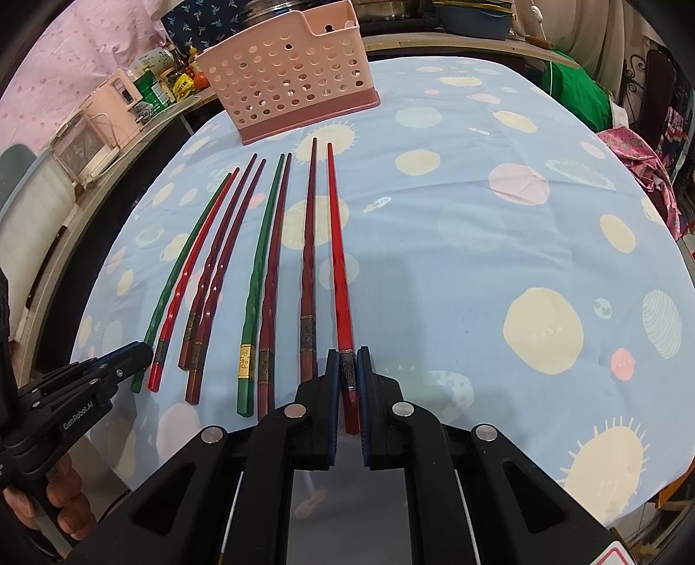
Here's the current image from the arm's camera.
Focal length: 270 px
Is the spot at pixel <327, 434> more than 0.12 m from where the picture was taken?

No.

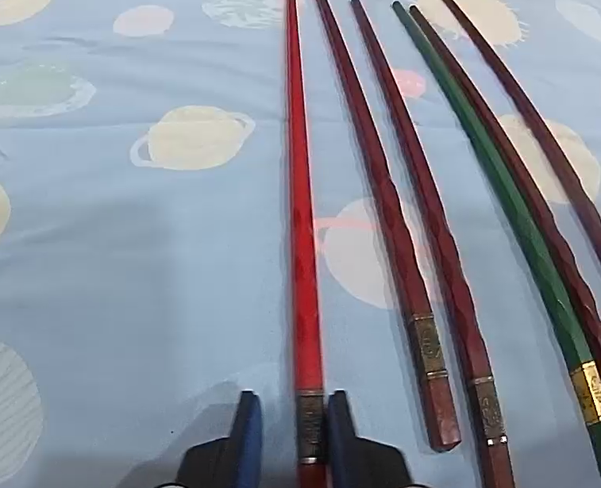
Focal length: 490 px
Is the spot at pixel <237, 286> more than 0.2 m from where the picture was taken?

No.

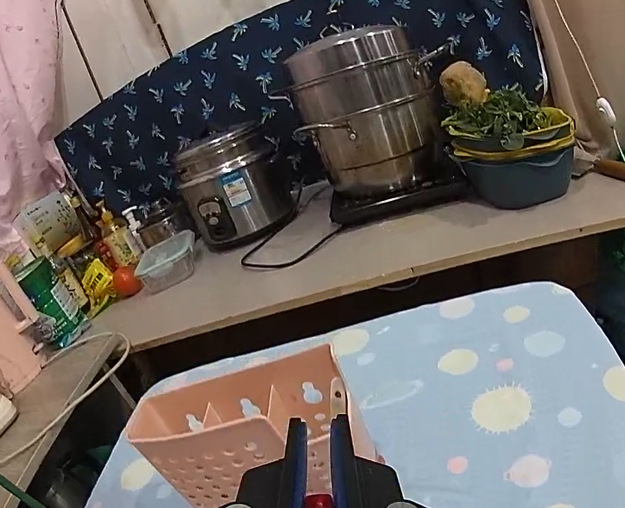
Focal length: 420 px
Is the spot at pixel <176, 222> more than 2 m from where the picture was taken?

No.

